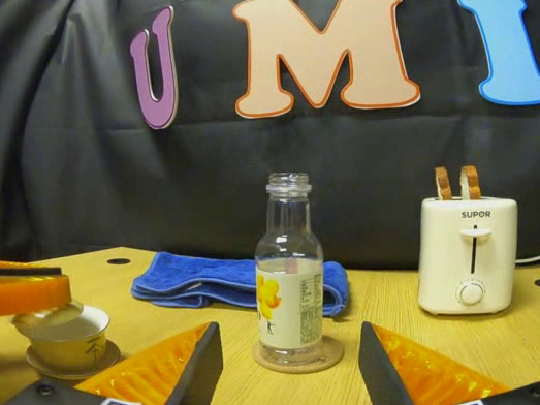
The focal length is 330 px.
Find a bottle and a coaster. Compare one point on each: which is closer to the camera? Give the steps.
Bottle: pixel (286, 248), depth ~ 26.9 cm
Coaster: pixel (327, 349), depth ~ 30.3 cm
Compare the depths: 26.9 < 30.3
Closer to the camera: bottle
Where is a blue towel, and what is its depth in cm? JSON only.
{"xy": [186, 282], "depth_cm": 42.8}
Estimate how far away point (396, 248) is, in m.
0.606
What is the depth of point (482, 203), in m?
0.346
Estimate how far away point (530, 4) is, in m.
0.481
